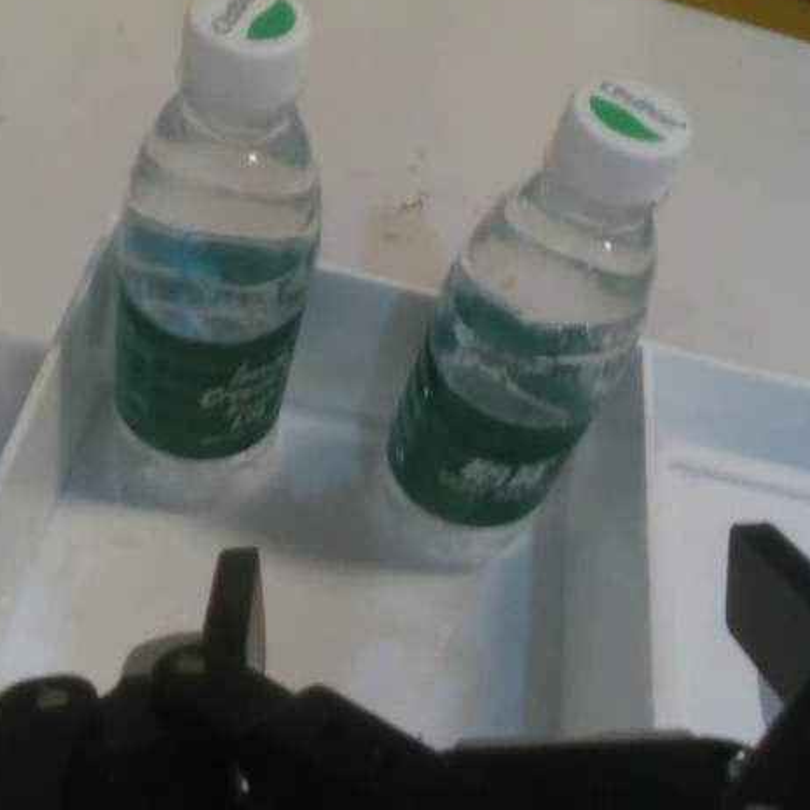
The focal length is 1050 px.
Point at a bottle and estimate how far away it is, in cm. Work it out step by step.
Pixel: (536, 322)
Opposite edges: (444, 287), (630, 357)
Size in the image = √((630 − 444)² + (357 − 287)²) = 199 px
True size ≈ 5.7 cm
Depth = focal length × true size ÷ size in the image = 1050 × 5.7 ÷ 199 = 30.1 cm
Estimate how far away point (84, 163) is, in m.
0.494
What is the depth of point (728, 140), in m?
0.597
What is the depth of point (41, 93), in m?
0.519
